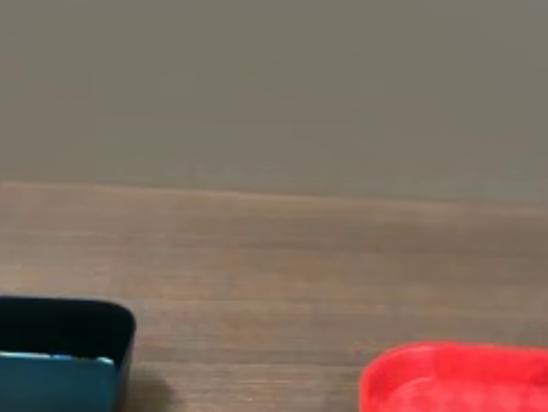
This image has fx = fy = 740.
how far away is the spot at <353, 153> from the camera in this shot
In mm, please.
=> 615
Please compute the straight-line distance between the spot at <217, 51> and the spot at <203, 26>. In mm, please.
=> 21
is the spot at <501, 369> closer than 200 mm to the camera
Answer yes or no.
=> No
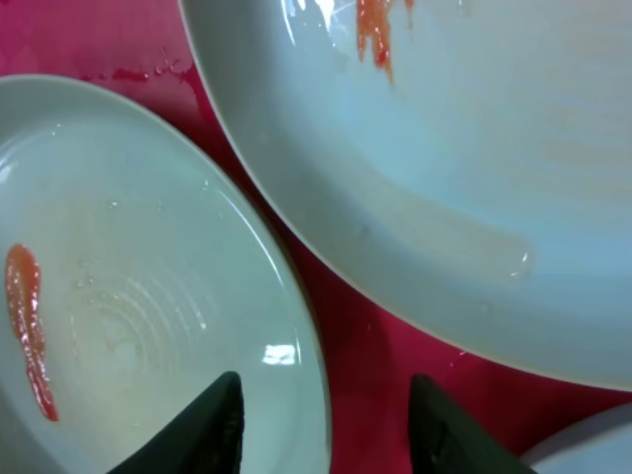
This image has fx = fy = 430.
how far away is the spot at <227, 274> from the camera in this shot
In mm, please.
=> 132
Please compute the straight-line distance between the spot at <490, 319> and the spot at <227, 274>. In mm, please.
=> 76
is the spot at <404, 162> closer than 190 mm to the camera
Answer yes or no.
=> Yes
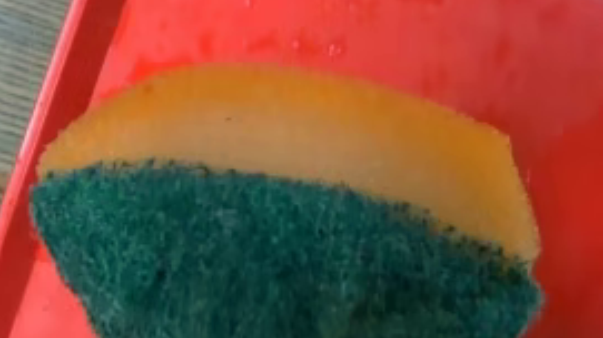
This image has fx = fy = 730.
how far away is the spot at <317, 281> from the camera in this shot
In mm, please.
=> 71
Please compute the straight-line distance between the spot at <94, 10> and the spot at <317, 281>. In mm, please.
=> 161
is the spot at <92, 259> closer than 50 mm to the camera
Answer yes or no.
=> No
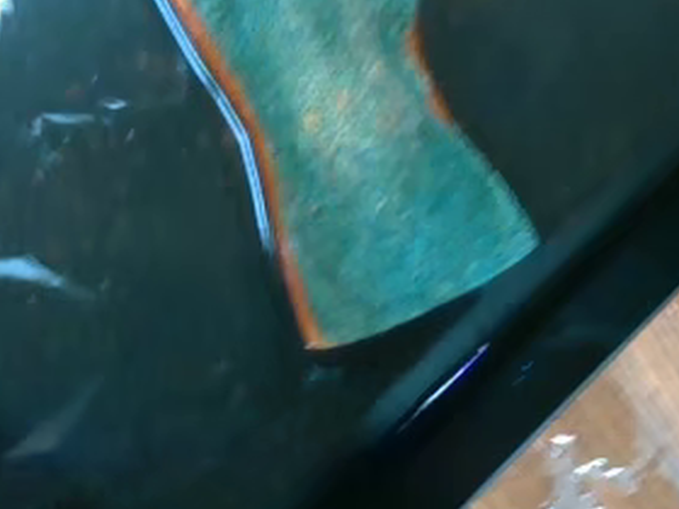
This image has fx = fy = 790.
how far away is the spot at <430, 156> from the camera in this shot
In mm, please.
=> 161
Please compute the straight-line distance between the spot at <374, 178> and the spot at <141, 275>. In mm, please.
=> 56
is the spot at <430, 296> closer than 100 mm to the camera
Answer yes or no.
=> No
